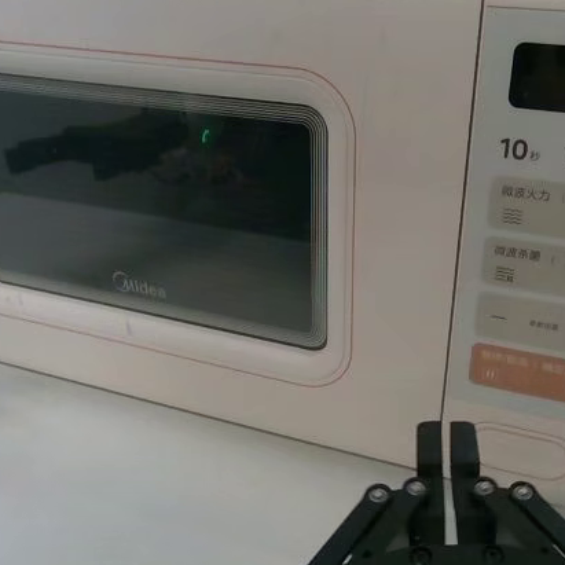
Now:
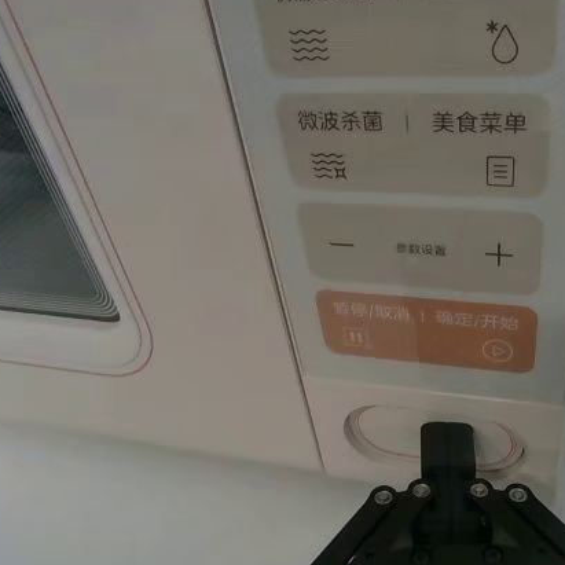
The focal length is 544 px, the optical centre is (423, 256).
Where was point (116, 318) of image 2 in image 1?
[320, 347]
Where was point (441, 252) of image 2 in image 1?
[555, 328]
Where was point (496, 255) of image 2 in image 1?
out of view
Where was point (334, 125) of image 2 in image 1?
[513, 255]
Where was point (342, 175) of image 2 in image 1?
[510, 280]
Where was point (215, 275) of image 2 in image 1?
[411, 326]
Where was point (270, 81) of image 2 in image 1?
[485, 229]
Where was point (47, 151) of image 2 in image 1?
[331, 243]
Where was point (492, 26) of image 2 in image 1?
out of view
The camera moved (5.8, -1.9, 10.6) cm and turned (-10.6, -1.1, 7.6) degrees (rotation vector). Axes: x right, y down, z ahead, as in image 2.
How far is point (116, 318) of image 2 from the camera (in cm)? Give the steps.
Same point in image 1: (320, 347)
Lens distortion: small
Corrected for the turn = (320, 347) rotated by (10.6, 1.1, -7.6) degrees = (338, 258)
Parallax in x = 338 - 116 = 222 px
Pixels from centre = 338 - 423 = -85 px
Depth = (focal length * move right - pixels from centre * move ahead) / parallax = (544 * 5.8 - (-85) * 10.6) / 222 = (3155.2 - (-901)) / 222 = 4056.2 / 222 = 18.3 cm
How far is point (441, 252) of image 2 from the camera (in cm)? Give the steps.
Same point in image 1: (555, 328)
Lens distortion: small
Corrected for the turn = (555, 328) rotated by (10.6, 1.1, -7.6) degrees = (567, 209)
Parallax in x = 567 - 441 = 126 px
Pixels from centre = 567 - 423 = 144 px
Depth = (focal length * move right - pixels from centre * move ahead) / parallax = (544 * 5.8 - 144 * 10.6) / 126 = (3155.2 - 1526.4) / 126 = 1628.8 / 126 = 12.9 cm
